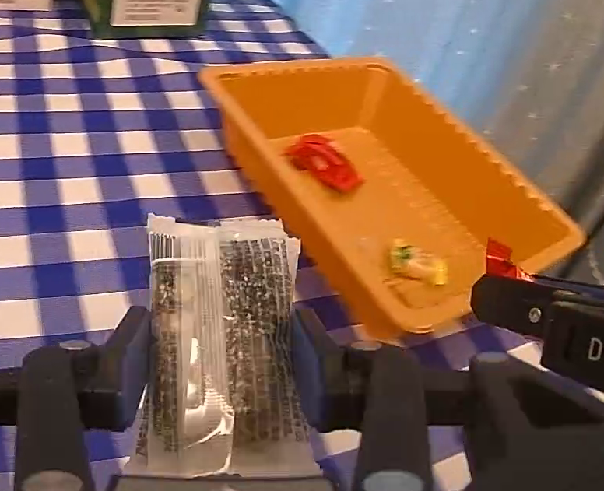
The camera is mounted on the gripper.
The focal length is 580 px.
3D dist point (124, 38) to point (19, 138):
205 mm
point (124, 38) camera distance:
562 mm
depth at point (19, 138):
411 mm
